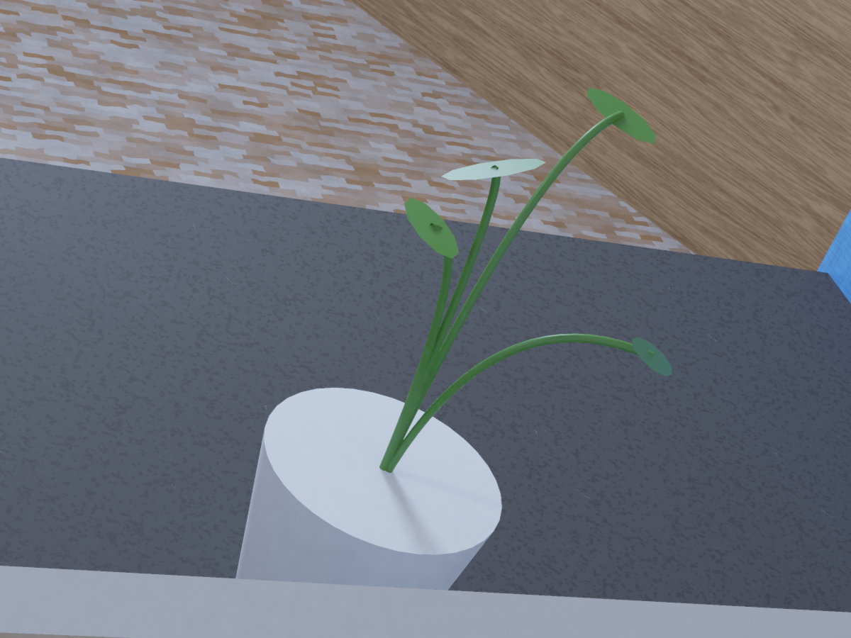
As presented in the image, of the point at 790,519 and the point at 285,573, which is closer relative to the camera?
the point at 285,573

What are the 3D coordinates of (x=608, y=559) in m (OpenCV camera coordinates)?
(0.103, 0.135, 1.265)

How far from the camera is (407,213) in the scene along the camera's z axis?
98.7 cm

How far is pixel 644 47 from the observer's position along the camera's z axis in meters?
3.493

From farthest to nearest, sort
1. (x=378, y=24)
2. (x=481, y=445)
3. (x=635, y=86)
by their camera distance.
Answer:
(x=378, y=24) → (x=635, y=86) → (x=481, y=445)

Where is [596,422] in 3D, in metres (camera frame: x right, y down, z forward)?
(0.105, 0.063, 1.377)

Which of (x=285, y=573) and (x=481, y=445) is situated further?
(x=481, y=445)

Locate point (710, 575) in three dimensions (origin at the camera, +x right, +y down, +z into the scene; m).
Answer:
(0.163, 0.147, 1.288)

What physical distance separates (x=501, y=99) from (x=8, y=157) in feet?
3.143

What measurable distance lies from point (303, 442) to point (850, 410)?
1.837ft

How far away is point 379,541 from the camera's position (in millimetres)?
1020

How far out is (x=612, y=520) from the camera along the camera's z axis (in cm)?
129.8

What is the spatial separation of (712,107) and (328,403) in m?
2.427

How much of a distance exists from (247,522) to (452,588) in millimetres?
157

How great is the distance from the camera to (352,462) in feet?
3.484

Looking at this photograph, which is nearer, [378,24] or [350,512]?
[350,512]

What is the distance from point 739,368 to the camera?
149.7 centimetres

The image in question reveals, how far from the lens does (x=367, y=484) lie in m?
1.052

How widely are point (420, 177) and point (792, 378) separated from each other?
1921 mm

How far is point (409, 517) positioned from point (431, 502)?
0.064 ft

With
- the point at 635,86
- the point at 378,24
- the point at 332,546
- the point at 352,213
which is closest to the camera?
the point at 332,546

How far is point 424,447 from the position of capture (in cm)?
109.3

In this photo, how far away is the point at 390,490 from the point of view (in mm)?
1055
